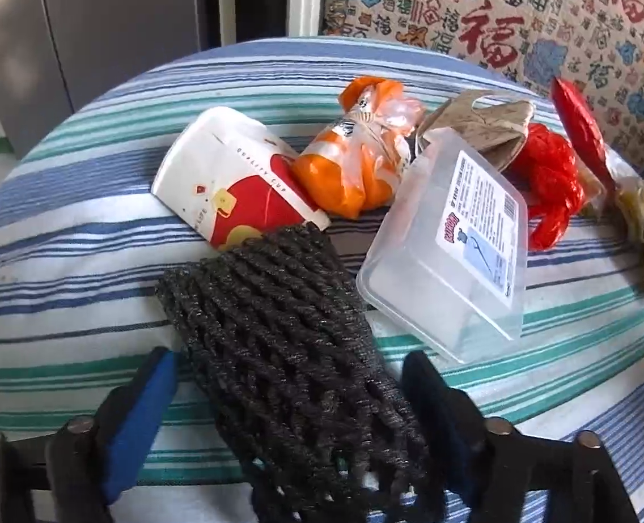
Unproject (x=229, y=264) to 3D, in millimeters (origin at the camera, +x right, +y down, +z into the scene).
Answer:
(-32, 1, 117)

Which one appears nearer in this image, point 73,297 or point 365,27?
point 73,297

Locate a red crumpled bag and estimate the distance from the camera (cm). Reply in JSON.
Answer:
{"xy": [545, 171], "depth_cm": 17.2}

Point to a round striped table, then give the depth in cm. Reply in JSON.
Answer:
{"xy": [64, 250], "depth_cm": 13.6}

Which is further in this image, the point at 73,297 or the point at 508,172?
the point at 508,172

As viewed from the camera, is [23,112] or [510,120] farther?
[23,112]

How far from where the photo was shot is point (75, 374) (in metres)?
0.104

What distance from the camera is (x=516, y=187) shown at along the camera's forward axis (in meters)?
0.208

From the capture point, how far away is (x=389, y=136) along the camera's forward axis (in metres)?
0.169

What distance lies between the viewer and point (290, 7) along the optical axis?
18.14 inches

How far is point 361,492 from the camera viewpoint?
2.58 inches

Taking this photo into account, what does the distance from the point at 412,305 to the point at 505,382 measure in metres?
0.059

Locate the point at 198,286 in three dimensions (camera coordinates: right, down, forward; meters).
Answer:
(-0.041, 0.009, 0.111)

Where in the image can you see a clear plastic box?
(454, 245)

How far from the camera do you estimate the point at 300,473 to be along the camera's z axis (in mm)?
72

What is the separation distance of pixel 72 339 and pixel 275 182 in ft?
0.355

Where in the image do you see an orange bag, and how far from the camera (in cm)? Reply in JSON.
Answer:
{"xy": [352, 160], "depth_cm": 14.2}

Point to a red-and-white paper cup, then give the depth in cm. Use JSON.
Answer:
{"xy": [229, 182], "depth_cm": 14.5}

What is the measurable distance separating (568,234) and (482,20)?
1.615 ft

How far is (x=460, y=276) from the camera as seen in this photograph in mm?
107

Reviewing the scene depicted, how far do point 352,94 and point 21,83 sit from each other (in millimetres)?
1026

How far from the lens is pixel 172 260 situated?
0.466 feet

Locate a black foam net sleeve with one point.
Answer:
(291,375)
